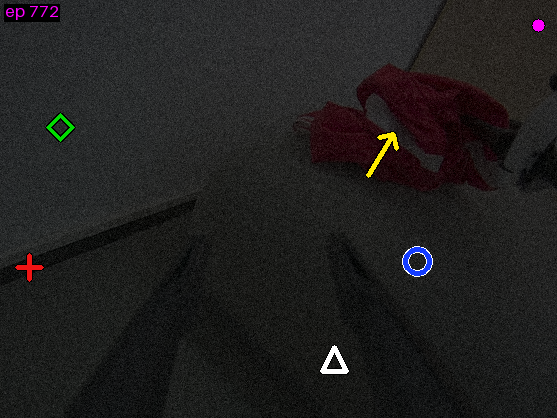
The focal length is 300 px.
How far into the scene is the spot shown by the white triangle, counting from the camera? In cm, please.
In camera coordinates, the spot shown by the white triangle has a depth of 35.7 cm.
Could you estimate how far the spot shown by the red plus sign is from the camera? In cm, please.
The distance from the camera to the spot shown by the red plus sign is 48.6 cm.
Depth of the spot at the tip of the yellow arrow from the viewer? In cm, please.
The depth of the spot at the tip of the yellow arrow is 37.2 cm.
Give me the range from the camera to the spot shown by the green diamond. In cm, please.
From where the picture was taken, the spot shown by the green diamond is about 41.8 cm away.
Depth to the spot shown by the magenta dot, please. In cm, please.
The spot shown by the magenta dot sits 116.7 cm from the camera.
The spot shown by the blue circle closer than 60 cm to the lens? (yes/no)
yes
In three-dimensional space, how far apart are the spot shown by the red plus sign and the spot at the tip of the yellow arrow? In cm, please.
The distance separating the spot shown by the red plus sign and the spot at the tip of the yellow arrow is roughly 63.0 cm.
